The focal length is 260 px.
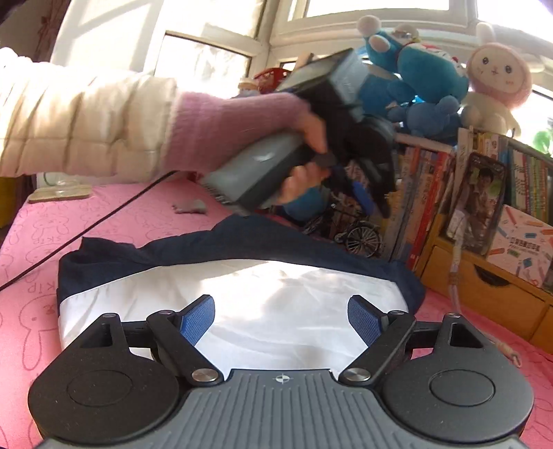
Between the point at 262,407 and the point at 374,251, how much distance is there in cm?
46.1

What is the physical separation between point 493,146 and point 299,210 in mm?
403

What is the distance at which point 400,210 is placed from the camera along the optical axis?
1.491 feet

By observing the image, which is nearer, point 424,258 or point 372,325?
point 372,325

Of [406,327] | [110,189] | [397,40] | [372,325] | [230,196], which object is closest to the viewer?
[406,327]

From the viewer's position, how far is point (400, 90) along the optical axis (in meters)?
0.404

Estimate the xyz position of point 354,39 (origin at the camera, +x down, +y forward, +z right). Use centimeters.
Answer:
(-57.2, 55.9, 20.5)

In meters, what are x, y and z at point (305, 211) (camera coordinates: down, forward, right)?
(-0.054, 0.519, 0.045)

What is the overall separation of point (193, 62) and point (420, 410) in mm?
952

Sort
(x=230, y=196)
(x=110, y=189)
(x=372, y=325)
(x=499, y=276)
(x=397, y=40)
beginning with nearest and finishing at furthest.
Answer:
(x=372, y=325) < (x=230, y=196) < (x=499, y=276) < (x=397, y=40) < (x=110, y=189)

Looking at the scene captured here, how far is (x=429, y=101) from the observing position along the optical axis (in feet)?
1.233

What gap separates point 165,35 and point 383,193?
819 mm

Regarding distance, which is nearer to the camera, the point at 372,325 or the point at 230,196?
the point at 372,325

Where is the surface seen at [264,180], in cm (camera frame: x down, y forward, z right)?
(-4.3, 18.9, -1.3)

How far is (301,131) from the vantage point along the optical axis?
0.625 feet

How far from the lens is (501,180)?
12.24 inches

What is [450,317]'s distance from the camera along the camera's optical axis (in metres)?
0.082

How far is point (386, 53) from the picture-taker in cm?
39.3

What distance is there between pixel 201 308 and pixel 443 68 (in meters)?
0.510

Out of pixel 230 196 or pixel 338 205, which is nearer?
pixel 230 196

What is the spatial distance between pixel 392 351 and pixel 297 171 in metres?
0.167

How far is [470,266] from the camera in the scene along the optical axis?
332 mm

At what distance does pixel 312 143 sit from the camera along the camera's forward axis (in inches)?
7.83
